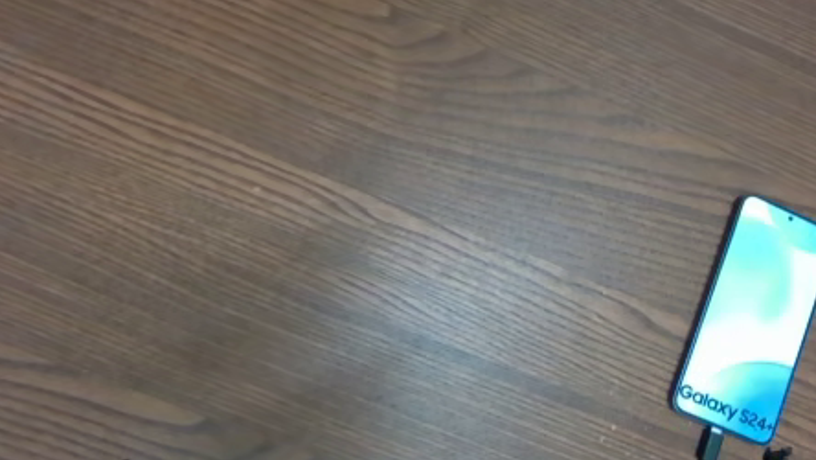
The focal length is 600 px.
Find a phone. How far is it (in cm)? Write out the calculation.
Pixel: (754, 319)
Endpoints: (718, 426), (791, 212)
Size in pixels = sqrt((791 - 718)**2 + (426 - 212)**2) = 226 px
Real size ~ 15.5 cm
Depth = focal length * real size / size in pixels = 600 * 15.5 / 226 = 41.2 cm
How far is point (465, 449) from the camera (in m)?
0.375
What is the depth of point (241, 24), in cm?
37.3
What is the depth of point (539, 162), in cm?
39.4
